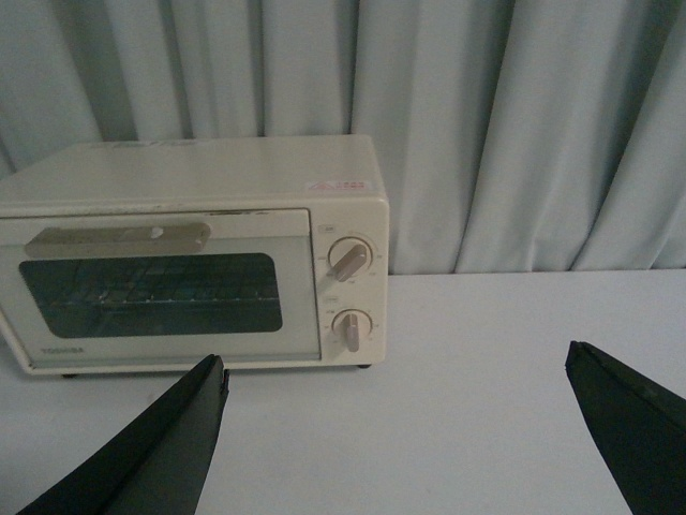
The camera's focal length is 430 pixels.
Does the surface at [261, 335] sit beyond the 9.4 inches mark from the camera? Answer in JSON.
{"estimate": true}
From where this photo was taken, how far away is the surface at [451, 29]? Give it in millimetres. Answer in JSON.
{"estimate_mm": 433}
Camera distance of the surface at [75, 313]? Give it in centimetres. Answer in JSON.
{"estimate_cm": 38.2}
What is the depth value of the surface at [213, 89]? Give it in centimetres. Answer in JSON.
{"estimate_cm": 46.6}
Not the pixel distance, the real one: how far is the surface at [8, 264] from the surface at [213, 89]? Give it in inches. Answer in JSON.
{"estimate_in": 10.3}
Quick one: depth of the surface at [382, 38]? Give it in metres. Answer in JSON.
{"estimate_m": 0.432}
